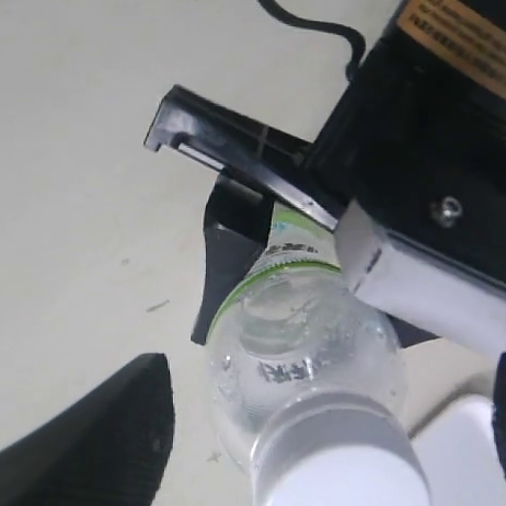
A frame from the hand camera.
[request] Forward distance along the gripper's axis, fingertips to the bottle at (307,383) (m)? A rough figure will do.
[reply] approximately 0.02 meters
